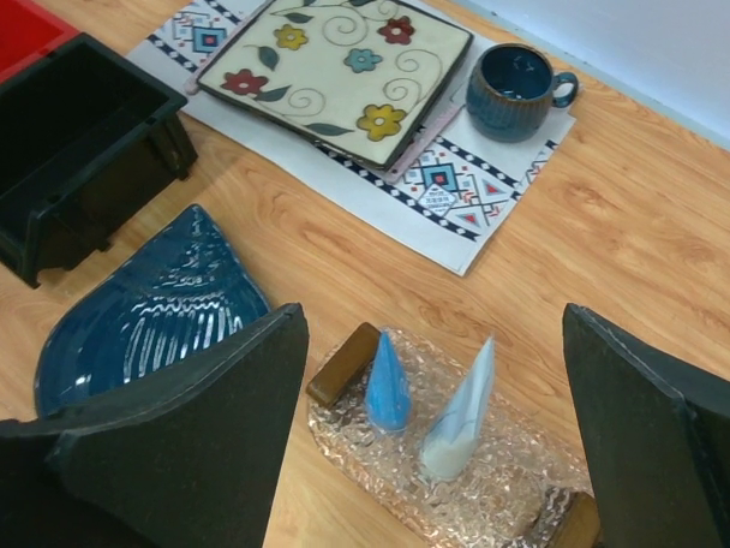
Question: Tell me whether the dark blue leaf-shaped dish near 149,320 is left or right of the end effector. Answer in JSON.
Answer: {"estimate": "left"}

